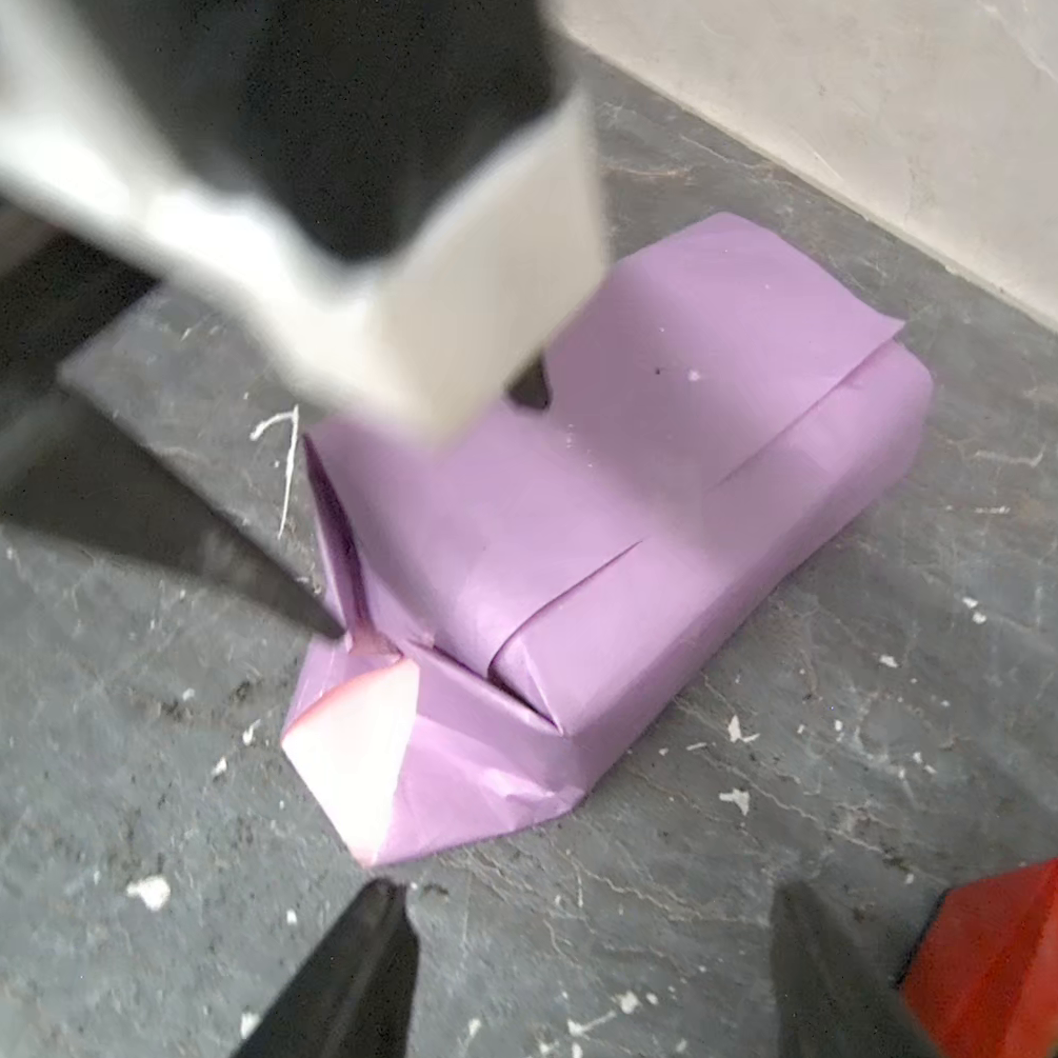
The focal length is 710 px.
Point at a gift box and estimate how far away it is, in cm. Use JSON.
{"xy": [553, 563], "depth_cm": 21.3}
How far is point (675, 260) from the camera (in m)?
0.301
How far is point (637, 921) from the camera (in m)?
0.237
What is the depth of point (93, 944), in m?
0.218
